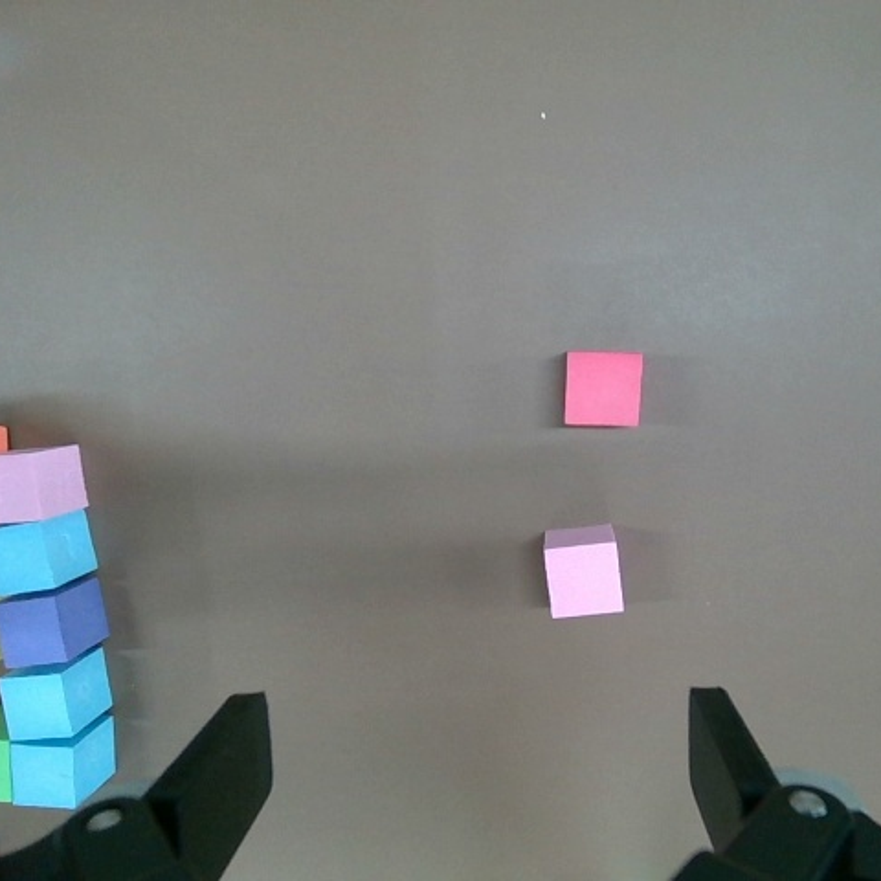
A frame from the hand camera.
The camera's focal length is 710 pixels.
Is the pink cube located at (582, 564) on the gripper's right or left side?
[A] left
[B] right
B
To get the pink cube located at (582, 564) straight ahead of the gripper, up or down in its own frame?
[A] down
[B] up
A
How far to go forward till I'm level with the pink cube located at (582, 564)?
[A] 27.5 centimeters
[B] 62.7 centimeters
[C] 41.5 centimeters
C
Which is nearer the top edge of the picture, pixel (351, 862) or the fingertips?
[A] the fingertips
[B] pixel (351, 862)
A
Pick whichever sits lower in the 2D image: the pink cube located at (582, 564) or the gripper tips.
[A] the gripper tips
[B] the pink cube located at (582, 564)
A
